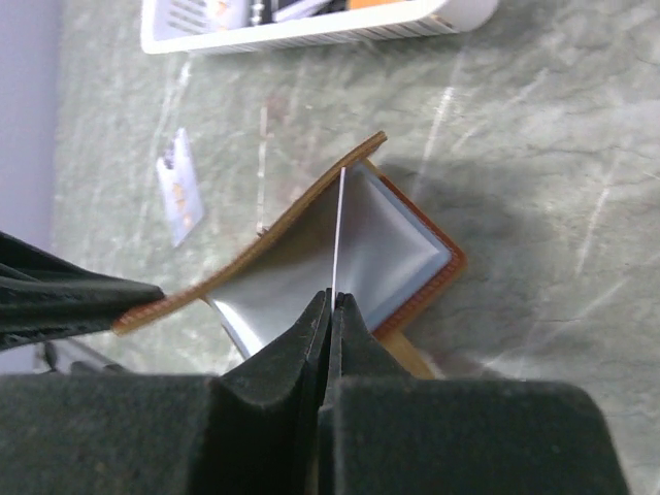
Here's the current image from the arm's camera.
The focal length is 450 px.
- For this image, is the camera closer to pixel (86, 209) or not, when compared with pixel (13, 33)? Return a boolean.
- True
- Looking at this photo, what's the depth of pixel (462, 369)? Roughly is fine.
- 182 mm
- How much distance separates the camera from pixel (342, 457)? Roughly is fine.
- 30 mm
